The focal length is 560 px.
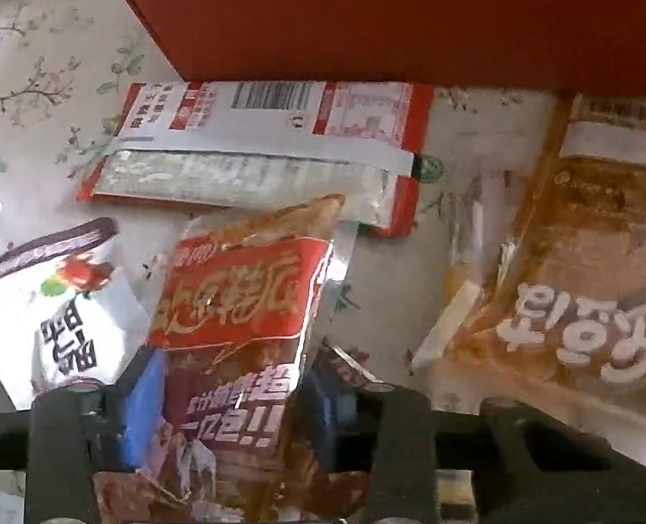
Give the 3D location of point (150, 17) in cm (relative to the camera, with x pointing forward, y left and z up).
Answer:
(19.5, 6.4, 9.3)

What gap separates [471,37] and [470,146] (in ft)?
0.126

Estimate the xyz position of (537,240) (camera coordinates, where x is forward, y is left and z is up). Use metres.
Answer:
(0.158, -0.063, 0.006)

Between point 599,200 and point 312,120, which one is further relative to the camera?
point 312,120

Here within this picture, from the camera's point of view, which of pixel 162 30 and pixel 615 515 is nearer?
pixel 615 515

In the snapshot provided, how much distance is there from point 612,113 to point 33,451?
0.630 feet

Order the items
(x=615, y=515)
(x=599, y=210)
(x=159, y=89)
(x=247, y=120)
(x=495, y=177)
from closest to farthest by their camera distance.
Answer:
(x=615, y=515), (x=599, y=210), (x=495, y=177), (x=247, y=120), (x=159, y=89)

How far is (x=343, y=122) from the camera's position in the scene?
199 millimetres

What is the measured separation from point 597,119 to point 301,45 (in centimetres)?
10.9

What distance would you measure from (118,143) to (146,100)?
0.023 m

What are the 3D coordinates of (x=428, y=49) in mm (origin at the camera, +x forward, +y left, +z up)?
(187, -39, 73)

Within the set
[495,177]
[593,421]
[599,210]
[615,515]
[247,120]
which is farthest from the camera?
[247,120]

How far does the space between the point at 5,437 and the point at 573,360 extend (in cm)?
12.3

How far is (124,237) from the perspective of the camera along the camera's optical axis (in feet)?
0.702

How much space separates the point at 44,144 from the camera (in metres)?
0.248

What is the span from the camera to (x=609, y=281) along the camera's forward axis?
13.7 cm

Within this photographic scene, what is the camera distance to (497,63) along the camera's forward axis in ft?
0.609

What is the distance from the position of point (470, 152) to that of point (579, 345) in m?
0.087

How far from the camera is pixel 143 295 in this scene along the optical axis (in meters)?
0.202

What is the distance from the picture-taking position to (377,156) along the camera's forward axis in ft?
0.629

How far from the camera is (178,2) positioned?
0.608ft

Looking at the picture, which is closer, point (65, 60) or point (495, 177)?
point (495, 177)

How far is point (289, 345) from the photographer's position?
0.127 meters
